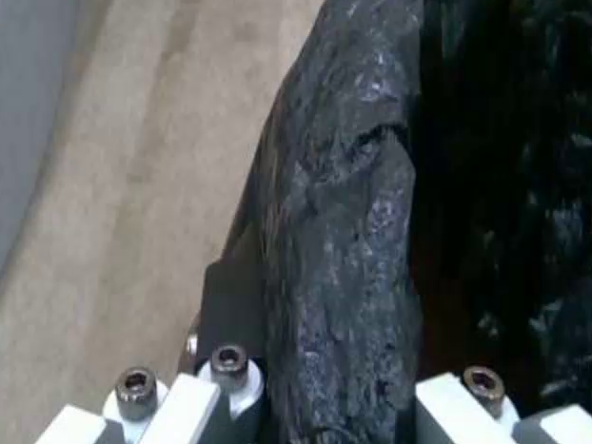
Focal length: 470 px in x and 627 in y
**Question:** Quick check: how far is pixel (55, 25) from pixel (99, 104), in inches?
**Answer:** About 4.2 inches.

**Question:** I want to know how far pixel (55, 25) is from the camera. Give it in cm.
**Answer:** About 66.2 centimeters.

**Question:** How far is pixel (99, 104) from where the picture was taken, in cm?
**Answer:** About 67.8 centimeters.

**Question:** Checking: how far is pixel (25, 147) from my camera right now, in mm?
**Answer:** About 562 millimeters.

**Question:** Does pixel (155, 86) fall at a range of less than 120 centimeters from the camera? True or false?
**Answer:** True.

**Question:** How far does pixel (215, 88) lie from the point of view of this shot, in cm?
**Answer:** About 70.4 centimeters.

